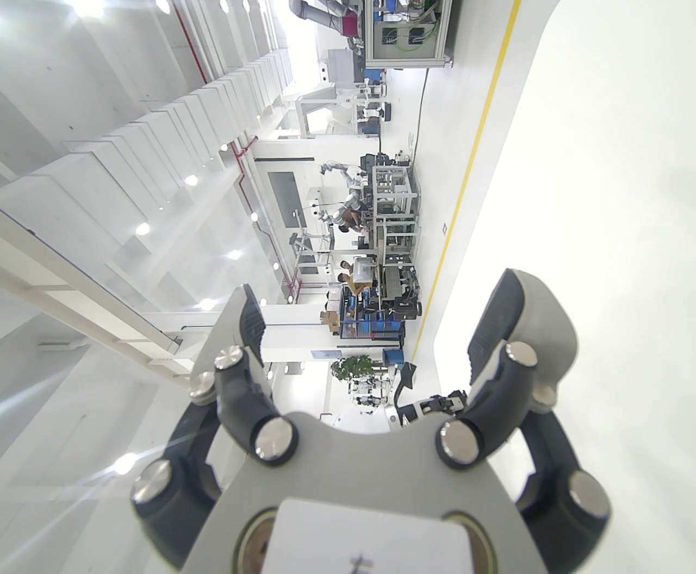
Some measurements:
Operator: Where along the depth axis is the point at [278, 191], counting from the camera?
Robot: ~6854 mm
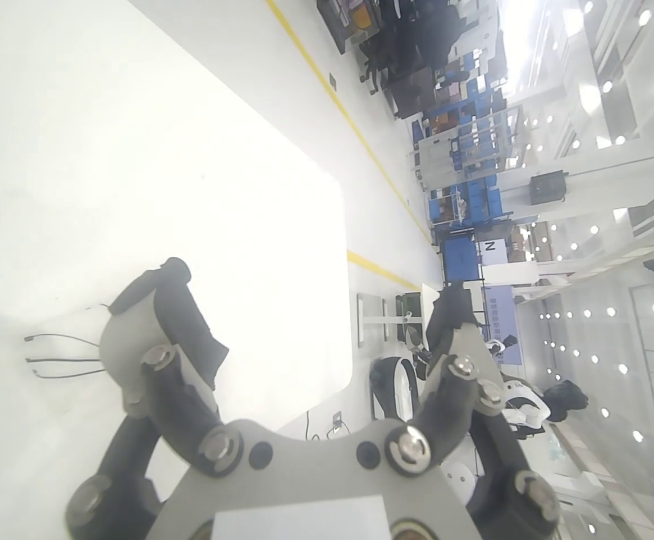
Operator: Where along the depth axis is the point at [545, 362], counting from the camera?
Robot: ~5910 mm
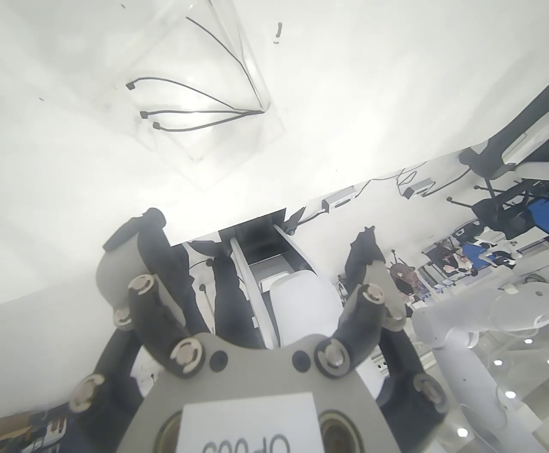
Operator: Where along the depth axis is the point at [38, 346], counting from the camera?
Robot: ~1583 mm
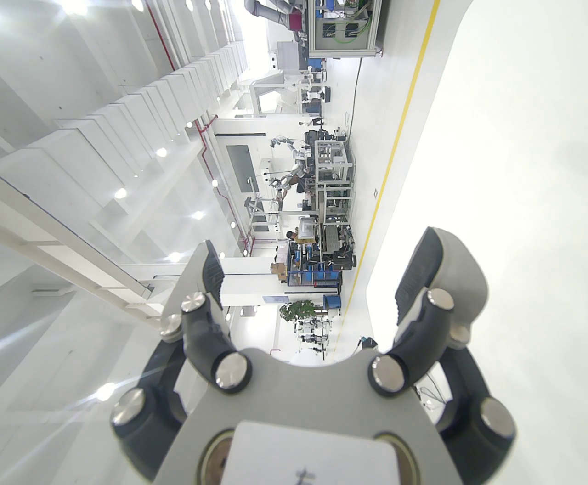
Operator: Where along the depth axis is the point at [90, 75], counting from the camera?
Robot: ~3456 mm
